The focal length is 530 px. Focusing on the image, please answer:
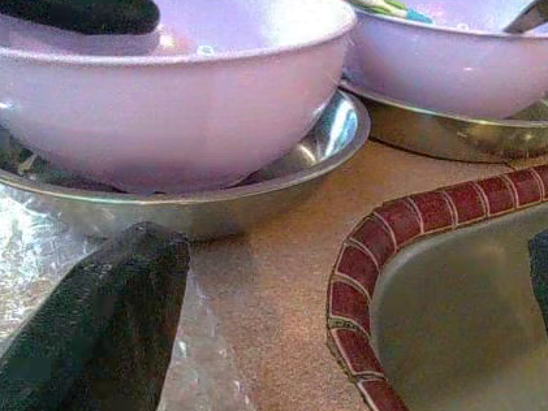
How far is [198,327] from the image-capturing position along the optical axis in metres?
0.16

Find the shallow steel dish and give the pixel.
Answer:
(154, 193)

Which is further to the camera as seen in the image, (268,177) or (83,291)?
(268,177)

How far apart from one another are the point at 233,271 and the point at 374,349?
0.05 metres

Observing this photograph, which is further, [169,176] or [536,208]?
[536,208]

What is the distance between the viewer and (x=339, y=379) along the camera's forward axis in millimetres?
143

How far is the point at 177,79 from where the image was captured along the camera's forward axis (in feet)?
0.48

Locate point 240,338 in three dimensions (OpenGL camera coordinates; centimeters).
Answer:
(-1.0, -3.9, -15.5)

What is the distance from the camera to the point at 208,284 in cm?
17.4

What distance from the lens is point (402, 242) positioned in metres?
0.21

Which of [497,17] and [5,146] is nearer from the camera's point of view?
[5,146]

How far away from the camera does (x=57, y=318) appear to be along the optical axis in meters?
0.07

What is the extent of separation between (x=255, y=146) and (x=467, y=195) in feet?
0.37

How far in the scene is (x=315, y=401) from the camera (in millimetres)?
137

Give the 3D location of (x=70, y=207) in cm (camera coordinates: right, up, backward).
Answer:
(-5.9, -0.1, -15.9)

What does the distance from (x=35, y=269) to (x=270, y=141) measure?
88 millimetres

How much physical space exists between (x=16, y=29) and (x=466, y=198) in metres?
0.20

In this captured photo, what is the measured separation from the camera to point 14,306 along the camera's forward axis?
16.4 cm
